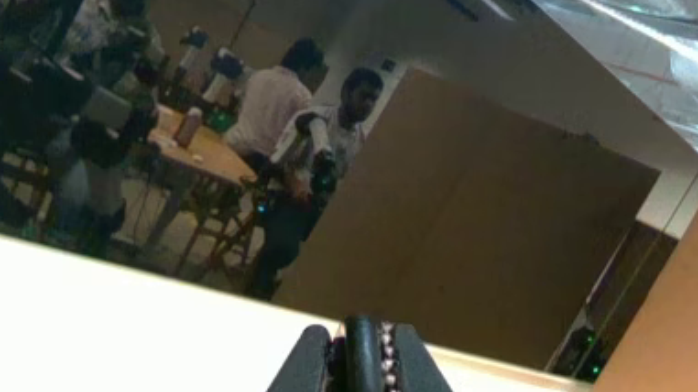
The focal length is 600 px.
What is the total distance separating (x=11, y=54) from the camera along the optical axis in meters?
0.537

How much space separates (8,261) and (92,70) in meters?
0.206

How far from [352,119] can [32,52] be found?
1.222 ft

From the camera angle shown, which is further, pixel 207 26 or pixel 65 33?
pixel 207 26

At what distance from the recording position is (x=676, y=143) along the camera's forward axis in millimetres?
1067

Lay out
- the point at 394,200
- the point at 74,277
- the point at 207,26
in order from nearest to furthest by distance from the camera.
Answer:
the point at 74,277 < the point at 207,26 < the point at 394,200

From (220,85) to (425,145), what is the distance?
308 millimetres

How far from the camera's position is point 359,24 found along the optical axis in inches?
28.58

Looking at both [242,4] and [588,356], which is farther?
[588,356]

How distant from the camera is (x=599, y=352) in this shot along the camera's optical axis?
1.043 m

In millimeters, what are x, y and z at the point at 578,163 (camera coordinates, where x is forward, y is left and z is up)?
(967, -376, 54)

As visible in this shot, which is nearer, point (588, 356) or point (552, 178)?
point (552, 178)

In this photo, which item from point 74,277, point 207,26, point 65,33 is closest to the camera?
point 74,277

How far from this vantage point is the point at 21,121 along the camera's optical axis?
56.7 cm

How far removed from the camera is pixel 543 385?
3.174 feet

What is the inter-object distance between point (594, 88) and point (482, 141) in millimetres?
229

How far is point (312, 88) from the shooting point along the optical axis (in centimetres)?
72.3

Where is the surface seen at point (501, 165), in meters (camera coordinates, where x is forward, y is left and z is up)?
(0.901, -0.231, 0.047)

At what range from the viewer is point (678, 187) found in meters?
1.101

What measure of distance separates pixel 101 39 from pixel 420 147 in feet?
1.426

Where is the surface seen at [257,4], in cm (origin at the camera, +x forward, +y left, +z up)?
(65.3, 10.2, 21.5)

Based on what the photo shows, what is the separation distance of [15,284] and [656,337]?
2.912ft

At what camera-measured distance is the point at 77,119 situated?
595mm
